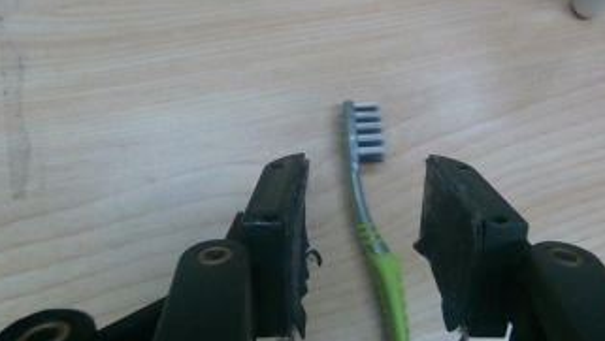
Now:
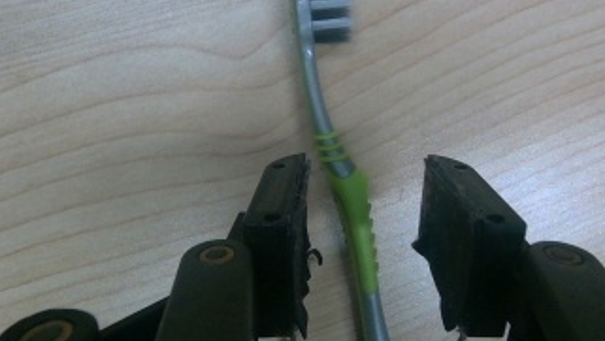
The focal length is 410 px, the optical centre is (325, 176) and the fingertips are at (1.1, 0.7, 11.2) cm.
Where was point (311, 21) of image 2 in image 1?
[358, 148]
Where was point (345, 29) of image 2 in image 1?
[381, 153]
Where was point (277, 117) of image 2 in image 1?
[329, 215]
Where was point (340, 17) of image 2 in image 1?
[377, 146]
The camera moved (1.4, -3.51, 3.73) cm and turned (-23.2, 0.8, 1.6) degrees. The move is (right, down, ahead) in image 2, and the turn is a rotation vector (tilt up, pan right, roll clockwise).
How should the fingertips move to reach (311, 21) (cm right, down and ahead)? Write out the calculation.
In image 1: (358, 148)
Lens distortion: small
Corrected for the turn = (358, 148) rotated by (23.2, -0.8, -1.6) degrees = (352, -35)
Parallax in y = -35 − 21 = -56 px
Pixels from centre = -35 − 176 = -211 px
Depth = (focal length × move down − pixels from centre × move ahead) / parallax = (410 × (-3.51) − (-211) × 3.73) / (-56) = (-1439.1 − (-787.03)) / (-56) = -652.07 / (-56) = 11.6 cm
Right of the camera = (x − centre x) × depth / focal length = (311 − 325) × 11.6 / 410 = -0.4 cm
Down from the camera = (y − centre y) × depth / focal length = (21 − 176) × 11.6 / 410 = -4.4 cm
Offset = (right, down, depth) − fingertips = (-0.4, -4.4, 11.6) − (1.1, 0.7, 11.2) = (-1.5, -5.1, 0.4) cm
Between the fingers? no
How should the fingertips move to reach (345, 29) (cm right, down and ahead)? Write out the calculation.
In image 1: (381, 153)
Lens distortion: small
Corrected for the turn = (381, 153) rotated by (23.2, -0.8, -1.6) degrees = (378, -29)
Parallax in y = -29 − 29 = -58 px
Pixels from centre = -29 − 176 = -205 px
Depth = (focal length × move down − pixels from centre × move ahead) / parallax = (410 × (-3.51) − (-205) × 3.73) / (-58) = (-1439.1 − (-764.65)) / (-58) = -674.45 / (-58) = 11.6 cm
Right of the camera = (x − centre x) × depth / focal length = (345 − 325) × 11.6 / 410 = 0.6 cm
Down from the camera = (y − centre y) × depth / focal length = (29 − 176) × 11.6 / 410 = -4.2 cm
Offset = (right, down, depth) − fingertips = (0.6, -4.2, 11.6) − (1.1, 0.7, 11.2) = (-0.5, -4.9, 0.4) cm
Between the fingers? no
